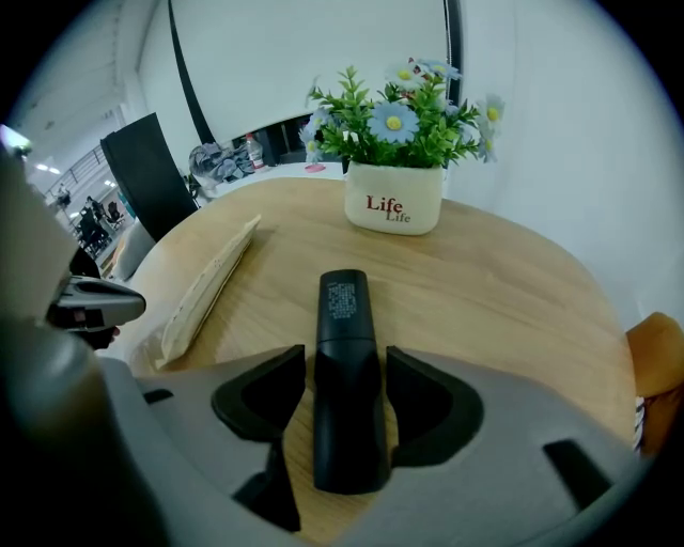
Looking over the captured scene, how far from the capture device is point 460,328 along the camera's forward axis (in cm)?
11.0

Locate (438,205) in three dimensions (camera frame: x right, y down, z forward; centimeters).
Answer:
(11.2, -7.5, 16.7)

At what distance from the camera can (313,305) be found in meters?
0.138

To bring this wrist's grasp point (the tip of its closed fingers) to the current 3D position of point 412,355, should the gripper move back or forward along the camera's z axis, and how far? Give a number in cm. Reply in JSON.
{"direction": "back", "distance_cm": 2.9}

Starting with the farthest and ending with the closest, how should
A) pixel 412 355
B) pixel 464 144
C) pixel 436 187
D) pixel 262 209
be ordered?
pixel 262 209
pixel 436 187
pixel 464 144
pixel 412 355

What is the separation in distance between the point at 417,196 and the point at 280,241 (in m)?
0.173

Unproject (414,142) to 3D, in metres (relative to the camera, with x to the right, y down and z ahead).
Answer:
(0.059, -0.105, 0.107)

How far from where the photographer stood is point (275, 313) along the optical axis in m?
0.135

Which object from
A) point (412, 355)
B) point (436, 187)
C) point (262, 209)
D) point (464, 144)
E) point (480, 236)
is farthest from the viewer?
point (262, 209)

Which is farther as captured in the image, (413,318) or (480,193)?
(480,193)

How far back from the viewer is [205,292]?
133 mm

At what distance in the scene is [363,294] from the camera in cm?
12.2

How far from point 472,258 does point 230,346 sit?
0.861ft

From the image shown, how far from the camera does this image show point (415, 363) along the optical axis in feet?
0.223

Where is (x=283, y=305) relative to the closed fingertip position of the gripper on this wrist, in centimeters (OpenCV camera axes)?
(-4.8, -2.0, 3.4)

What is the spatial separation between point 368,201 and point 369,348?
5.79 inches

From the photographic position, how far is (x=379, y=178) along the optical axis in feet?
0.489

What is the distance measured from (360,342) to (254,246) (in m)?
0.188

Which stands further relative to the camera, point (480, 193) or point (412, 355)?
point (480, 193)

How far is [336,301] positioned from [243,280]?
11.9 centimetres

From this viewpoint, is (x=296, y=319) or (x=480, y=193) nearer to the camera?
(x=296, y=319)

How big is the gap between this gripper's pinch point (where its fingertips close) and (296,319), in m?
0.042

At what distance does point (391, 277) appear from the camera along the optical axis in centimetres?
15.0

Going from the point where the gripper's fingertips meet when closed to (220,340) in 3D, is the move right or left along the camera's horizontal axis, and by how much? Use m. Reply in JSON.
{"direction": "left", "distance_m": 0.106}

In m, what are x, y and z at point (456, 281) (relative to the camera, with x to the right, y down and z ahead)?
(0.111, 0.012, 0.138)

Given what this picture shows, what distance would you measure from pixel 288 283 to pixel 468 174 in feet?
1.386

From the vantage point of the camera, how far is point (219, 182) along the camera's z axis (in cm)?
81.1
